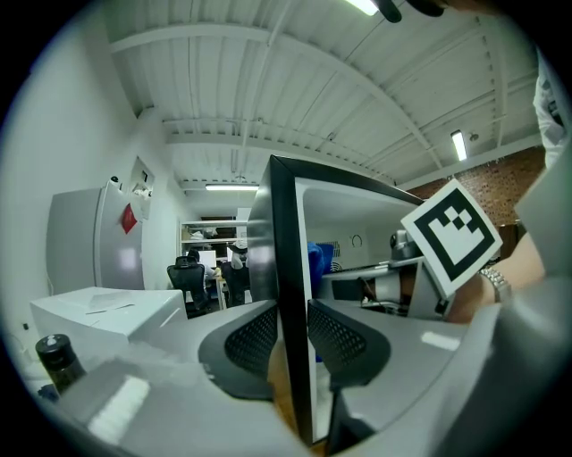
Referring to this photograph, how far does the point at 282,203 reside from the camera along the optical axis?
108 millimetres

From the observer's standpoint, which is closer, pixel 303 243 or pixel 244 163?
pixel 303 243

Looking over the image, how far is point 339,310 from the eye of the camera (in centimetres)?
7.8

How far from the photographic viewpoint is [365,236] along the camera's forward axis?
43.4 cm

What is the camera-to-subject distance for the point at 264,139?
1.95 metres

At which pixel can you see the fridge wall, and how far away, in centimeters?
(291,311), 9.8 centimeters

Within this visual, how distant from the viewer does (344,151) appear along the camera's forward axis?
2.32m

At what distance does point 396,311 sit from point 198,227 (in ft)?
12.30

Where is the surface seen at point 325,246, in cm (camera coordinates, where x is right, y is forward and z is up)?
(4.2, 16.0, -1.7)

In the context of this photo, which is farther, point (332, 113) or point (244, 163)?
point (244, 163)

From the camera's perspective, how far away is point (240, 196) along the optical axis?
350.3 cm

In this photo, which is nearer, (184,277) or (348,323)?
(348,323)

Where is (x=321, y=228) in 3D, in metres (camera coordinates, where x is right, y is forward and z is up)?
(0.083, 0.369, 0.010)

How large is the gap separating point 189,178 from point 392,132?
428.5cm

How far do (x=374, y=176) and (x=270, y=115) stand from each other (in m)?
2.89

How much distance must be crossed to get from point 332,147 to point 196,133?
7.644ft

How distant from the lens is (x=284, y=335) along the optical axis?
0.305ft

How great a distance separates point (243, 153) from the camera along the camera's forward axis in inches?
77.90
